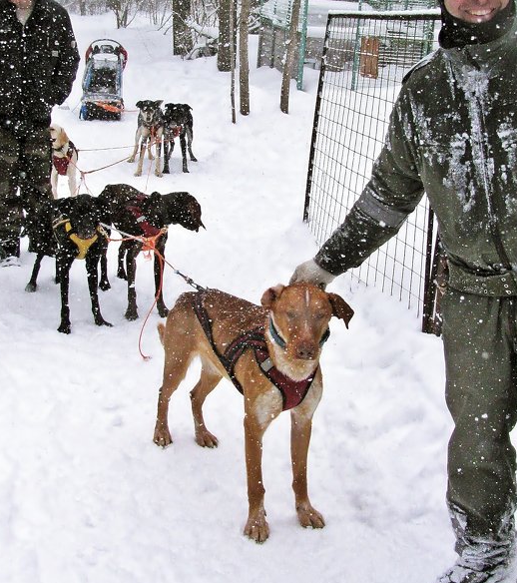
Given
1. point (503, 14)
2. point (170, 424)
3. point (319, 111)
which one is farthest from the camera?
point (319, 111)

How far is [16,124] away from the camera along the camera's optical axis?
245 inches

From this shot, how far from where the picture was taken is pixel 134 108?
1606 centimetres

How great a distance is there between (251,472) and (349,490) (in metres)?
0.66

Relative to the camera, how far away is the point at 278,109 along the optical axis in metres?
15.1

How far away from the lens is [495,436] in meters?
2.48

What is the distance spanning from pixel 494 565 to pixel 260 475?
1.12m

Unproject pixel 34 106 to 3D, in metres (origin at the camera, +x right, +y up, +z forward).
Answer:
(-2.08, 1.72, 6.24)

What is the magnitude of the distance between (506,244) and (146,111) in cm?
1028

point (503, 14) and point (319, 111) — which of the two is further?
point (319, 111)

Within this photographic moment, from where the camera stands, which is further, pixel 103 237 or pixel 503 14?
pixel 103 237

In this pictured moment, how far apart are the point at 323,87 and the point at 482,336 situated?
576cm

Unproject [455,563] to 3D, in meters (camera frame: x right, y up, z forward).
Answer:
(0.80, -1.10, 2.70)

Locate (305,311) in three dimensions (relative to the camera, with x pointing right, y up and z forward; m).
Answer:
(0.21, -0.09, 2.89)

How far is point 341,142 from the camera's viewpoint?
7.58 m

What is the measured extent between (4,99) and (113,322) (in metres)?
2.27

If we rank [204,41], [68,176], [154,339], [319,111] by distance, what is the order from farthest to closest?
1. [204,41]
2. [68,176]
3. [319,111]
4. [154,339]

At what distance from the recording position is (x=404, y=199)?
2.69 metres

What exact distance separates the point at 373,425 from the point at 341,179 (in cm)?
404

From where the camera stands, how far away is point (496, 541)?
8.62 feet

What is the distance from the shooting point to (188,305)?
3.89 meters

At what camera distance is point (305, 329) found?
2885mm

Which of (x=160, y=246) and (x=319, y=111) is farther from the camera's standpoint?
(x=319, y=111)
